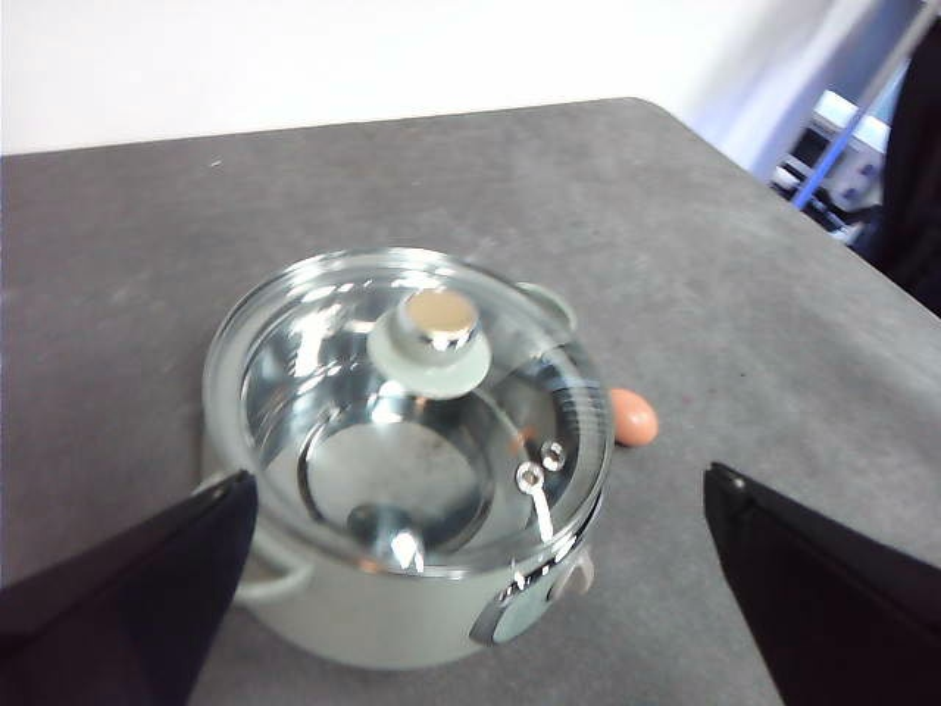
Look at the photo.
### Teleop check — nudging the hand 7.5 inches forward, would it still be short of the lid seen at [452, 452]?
Yes

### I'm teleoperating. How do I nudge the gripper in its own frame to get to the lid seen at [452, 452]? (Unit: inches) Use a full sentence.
Measured from the fingertips in the gripper's own frame, the lid seen at [452, 452] lies 0.9 inches to the left, 7.0 inches down and 13.4 inches forward.

